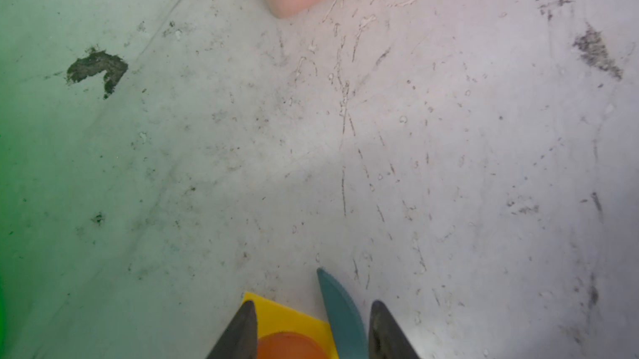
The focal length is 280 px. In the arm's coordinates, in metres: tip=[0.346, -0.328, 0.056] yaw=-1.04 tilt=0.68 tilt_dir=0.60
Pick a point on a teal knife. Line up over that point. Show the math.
Teal knife: at (341, 309)
Spot straight below the gripper: (317, 295)
Error right in the image ≈ 0.010 m
Error up in the image ≈ -0.005 m
Image right, in the arm's axes = (cos(yaw), sin(yaw)) = (cos(-1.04), sin(-1.04)) = (0.506, -0.862)
Image up, in the arm's axes = (-sin(yaw), cos(yaw)) = (0.862, 0.506)
Move = error right × image right + error up × image up = 0.010 × (0.506, -0.862) + (-0.005) × (0.862, 0.506) = (0.001, -0.011) m
New position = tip + move = (0.346, -0.328) + (0.001, -0.011) = (0.347, -0.339) m
Length of the move = √(0.001² + (-0.011)²) = 0.011 m
Lined up already (within 0.02 m)? 0.011 < 0.02, so yes
